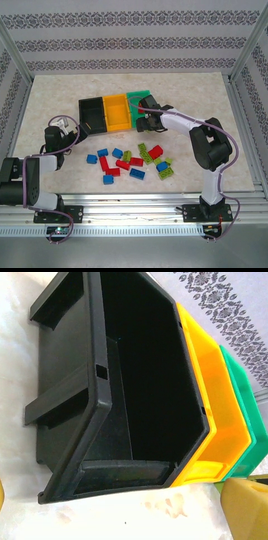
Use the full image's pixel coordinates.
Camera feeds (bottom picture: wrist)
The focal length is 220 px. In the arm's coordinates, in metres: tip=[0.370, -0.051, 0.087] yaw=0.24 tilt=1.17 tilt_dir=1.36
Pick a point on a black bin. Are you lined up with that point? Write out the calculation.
Black bin: pixel (103, 384)
Spot straight below the gripper: (67, 495)
Error right in the image ≈ -0.015 m (measured in the arm's xy plane; from this camera angle, the point appears right of the landing spot)
Error up in the image ≈ 0.042 m
Image right, in the arm's axes = (cos(yaw), sin(yaw)) = (cos(0.24), sin(0.24)) = (0.971, 0.238)
Image up, in the arm's axes = (-sin(yaw), cos(yaw)) = (-0.238, 0.971)
Move = error right · image right + error up · image up = -0.015 · (0.971, 0.238) + 0.042 · (-0.238, 0.971) = (-0.025, 0.037) m
Goal = tip + move = (0.370, -0.051) + (-0.025, 0.037) = (0.345, -0.014) m
Distance to move = √((-0.025)² + 0.037²) = 0.045 m
Lined up (within 0.02 m)? 0.045 ≥ 0.02, so no
